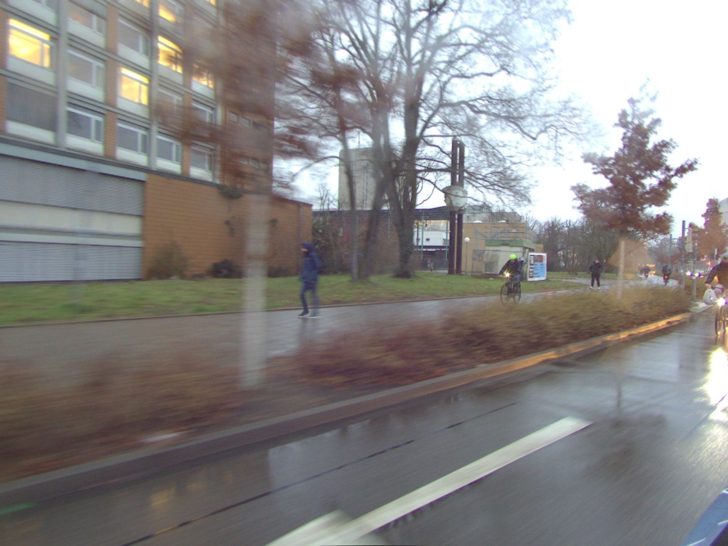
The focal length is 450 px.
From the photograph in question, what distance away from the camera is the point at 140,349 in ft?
22.2

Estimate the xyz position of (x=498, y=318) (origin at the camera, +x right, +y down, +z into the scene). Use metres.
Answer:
(2.30, 0.75, 7.68)

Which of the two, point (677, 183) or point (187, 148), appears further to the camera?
point (677, 183)

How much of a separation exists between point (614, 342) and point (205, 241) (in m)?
19.6

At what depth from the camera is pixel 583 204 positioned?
1324cm

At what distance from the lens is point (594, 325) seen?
9.40m

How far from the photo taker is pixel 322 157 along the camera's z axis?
4808 millimetres

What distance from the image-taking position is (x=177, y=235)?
72.4 ft

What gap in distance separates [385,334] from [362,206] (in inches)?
1025

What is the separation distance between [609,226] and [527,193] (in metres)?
7.74

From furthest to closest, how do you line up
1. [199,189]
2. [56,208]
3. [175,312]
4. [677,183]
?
[199,189], [56,208], [677,183], [175,312]

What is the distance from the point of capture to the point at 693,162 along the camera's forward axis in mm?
12259

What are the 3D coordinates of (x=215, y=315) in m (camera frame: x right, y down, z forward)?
(-3.29, 0.91, 10.09)

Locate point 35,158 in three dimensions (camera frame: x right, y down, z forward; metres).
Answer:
(-11.95, -4.03, 16.68)

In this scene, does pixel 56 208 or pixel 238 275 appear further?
pixel 238 275

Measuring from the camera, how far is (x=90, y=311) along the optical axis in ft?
31.2

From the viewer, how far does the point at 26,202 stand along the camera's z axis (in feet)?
54.8

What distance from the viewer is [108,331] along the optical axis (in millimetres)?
8006

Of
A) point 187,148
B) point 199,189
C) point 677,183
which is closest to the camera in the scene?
point 187,148

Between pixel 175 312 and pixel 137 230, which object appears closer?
pixel 175 312

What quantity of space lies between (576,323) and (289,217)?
22838mm

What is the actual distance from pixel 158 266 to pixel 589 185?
18.0 meters

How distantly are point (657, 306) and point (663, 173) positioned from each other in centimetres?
361
